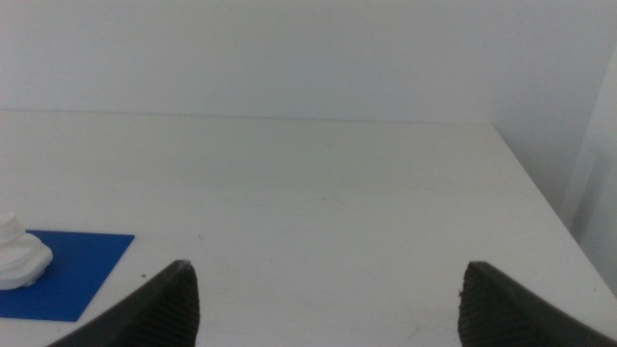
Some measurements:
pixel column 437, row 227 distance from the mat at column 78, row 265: 311 mm
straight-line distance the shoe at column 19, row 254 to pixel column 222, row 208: 170 mm
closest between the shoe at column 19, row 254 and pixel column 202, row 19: The shoe at column 19, row 254
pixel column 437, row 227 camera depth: 402 mm
